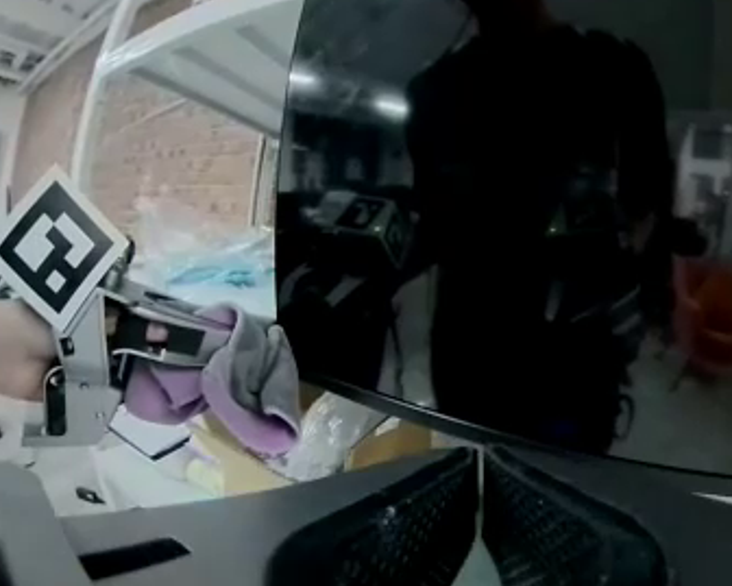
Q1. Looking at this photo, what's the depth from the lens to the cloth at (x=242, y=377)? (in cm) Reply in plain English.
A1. From the lens, the cloth at (x=242, y=377) is about 24.6 centimeters away.

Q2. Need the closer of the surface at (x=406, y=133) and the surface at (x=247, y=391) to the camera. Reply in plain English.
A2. Of the surface at (x=406, y=133) and the surface at (x=247, y=391), nearest the camera position is the surface at (x=406, y=133).

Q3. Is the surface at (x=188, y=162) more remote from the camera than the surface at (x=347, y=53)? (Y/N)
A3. Y

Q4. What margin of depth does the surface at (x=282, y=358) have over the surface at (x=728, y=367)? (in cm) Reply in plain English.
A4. Relative to the camera, the surface at (x=282, y=358) is deeper than the surface at (x=728, y=367) by 17.8 centimeters.

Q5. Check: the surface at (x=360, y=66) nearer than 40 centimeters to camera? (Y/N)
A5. Y

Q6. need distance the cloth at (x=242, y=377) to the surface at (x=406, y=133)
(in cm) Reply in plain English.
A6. The estimated distance from the surface at (x=406, y=133) to the cloth at (x=242, y=377) is 20.2 centimeters.

